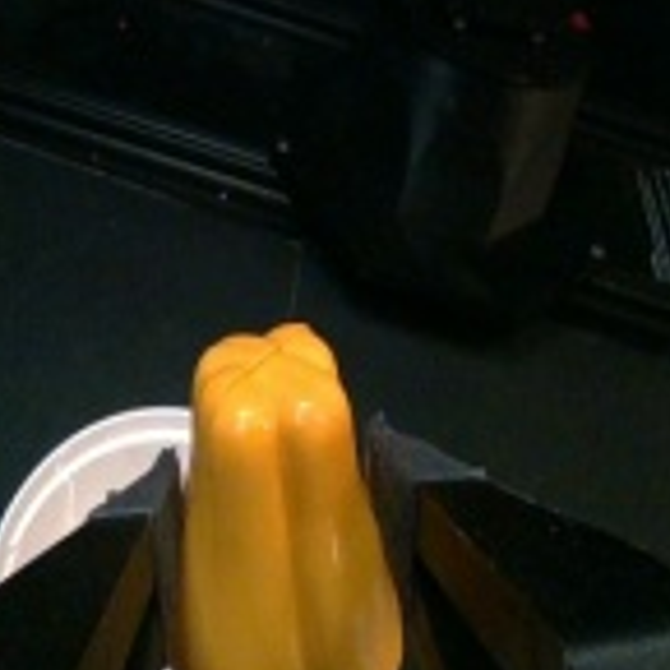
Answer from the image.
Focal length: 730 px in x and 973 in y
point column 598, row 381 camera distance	43.0 cm
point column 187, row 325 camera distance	37.9 cm
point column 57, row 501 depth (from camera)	22.5 cm
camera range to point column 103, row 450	23.6 cm
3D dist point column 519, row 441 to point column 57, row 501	24.8 cm
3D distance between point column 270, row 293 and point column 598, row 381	19.2 cm
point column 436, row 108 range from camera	40.0 cm
